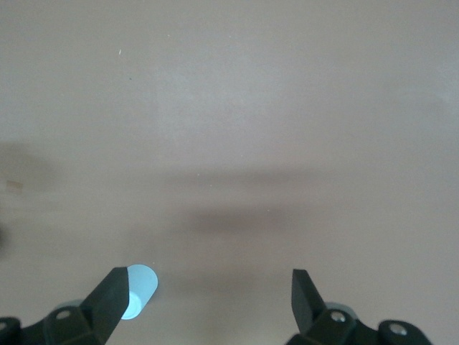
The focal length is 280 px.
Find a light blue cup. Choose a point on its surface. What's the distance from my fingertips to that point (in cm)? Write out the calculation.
Where the fingertips would meet: at (213, 274), depth: about 16.4 cm
Light blue cup: at (141, 286), depth: about 51.5 cm
Ahead = object depth - fingertip depth = 51.5 - 16.4 = 35.1 cm
Right of the fingertips: about -15.7 cm
Down from the fingertips: about 15.1 cm
Straight-line distance = sqrt(ahead^2 + right^2 + down^2) = sqrt(35.1^2 + (-15.7)^2 + 15.1^2) = 41.3 cm
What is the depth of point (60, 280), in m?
0.56
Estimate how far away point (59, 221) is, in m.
0.54
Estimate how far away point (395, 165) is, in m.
0.55
